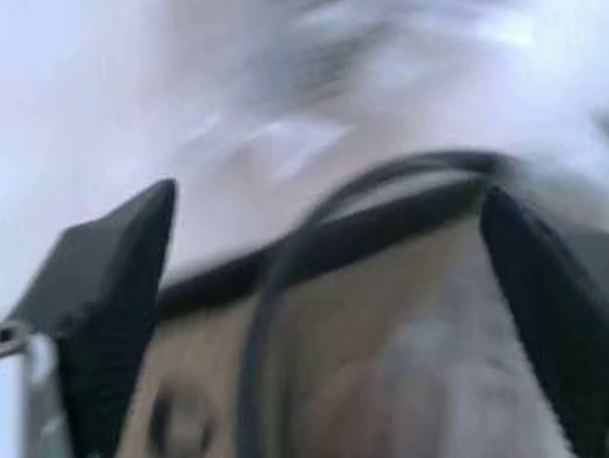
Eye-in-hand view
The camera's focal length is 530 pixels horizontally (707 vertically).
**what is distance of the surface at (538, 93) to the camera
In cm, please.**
The surface at (538, 93) sits about 59.4 cm away.

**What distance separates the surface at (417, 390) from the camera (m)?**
Looks like 0.301 m.

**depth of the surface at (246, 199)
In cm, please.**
I'd estimate 48.7 cm.

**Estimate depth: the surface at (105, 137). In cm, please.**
Maybe 40.5 cm.

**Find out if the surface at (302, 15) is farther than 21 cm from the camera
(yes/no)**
Yes

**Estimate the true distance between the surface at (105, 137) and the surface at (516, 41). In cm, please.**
Estimated: 40.3 cm.

